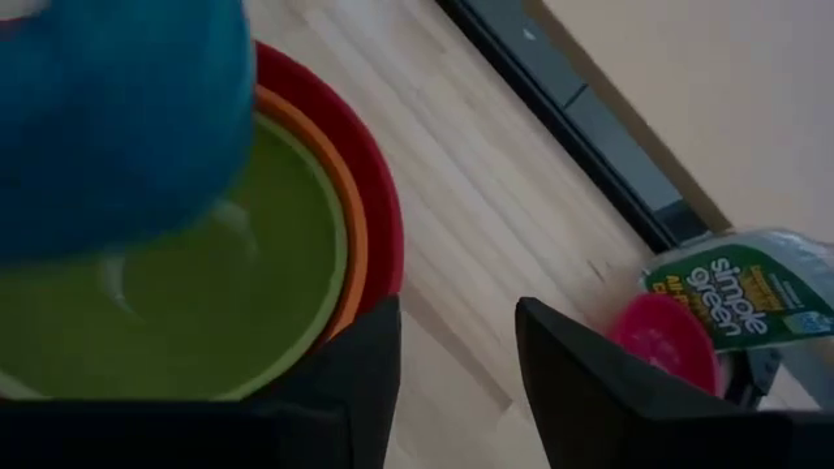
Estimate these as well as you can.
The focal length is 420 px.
Does the lime green bowl at pixel <223, 300> lie on the left-hand or right-hand side of the gripper? Answer in a sentence.

To reach the lime green bowl at pixel <223, 300>, the hand has to go left.

How much reach is still needed along the approach axis to get level with the lime green bowl at pixel <223, 300>? Answer in a sentence.

The remaining forward travel before the fingers are even with the lime green bowl at pixel <223, 300> is 13.3 cm.

